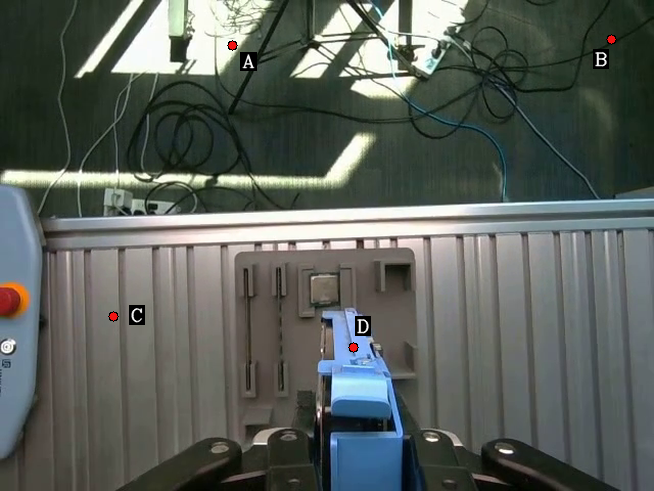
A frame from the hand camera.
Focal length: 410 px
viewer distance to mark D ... 0.16 metres
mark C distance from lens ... 0.47 metres
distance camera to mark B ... 1.36 metres
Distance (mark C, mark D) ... 0.40 metres
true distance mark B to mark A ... 1.28 metres
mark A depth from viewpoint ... 1.32 metres
